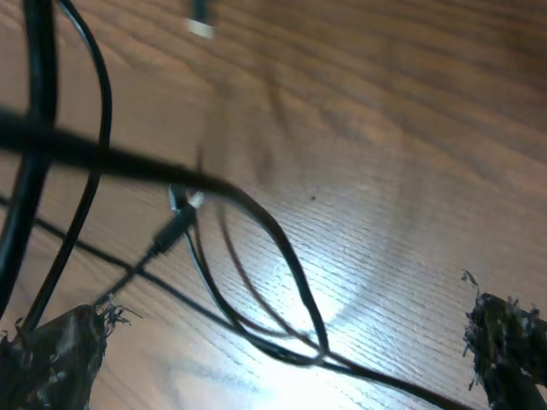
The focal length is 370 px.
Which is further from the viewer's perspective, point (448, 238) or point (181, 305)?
point (181, 305)

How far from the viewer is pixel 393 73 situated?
0.701ft

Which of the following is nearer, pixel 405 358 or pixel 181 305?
pixel 405 358

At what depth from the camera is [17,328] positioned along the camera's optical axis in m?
0.37

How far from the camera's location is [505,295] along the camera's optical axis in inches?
7.80

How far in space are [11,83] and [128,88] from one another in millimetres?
146

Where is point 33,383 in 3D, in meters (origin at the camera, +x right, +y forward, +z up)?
(-0.047, 0.072, -0.035)

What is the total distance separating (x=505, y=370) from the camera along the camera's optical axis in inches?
2.89

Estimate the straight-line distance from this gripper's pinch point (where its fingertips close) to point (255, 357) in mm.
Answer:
182

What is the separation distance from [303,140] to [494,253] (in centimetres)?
12.7

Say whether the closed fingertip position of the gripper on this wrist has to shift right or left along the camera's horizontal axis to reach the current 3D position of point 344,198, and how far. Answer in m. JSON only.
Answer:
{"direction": "right", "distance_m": 0.044}

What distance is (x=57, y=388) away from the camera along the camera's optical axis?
0.08 metres

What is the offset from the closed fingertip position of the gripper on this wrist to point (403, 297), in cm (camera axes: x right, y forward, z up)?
(7.8, 12.4, -2.1)

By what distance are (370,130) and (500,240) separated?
9.4 centimetres

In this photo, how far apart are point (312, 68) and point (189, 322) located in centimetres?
20.3

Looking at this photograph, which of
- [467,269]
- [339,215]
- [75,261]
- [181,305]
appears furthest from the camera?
[75,261]

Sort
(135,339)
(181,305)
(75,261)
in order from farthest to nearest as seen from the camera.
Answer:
(75,261) → (135,339) → (181,305)

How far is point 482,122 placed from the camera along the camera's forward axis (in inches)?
7.77

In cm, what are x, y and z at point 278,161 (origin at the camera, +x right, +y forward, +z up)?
(0.4, 24.5, 2.9)

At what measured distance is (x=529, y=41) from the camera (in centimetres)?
18.7

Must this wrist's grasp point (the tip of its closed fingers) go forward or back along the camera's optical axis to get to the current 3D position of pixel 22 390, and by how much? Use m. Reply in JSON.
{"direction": "back", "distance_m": 0.026}

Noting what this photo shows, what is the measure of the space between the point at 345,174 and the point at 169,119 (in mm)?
141

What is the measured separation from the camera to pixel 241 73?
0.25m

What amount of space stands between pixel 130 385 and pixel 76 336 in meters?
0.27

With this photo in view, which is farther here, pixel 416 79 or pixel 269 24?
pixel 269 24

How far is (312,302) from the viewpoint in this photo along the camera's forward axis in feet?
0.79

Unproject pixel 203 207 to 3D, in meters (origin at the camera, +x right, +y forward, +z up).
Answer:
(-0.051, 0.271, -0.002)
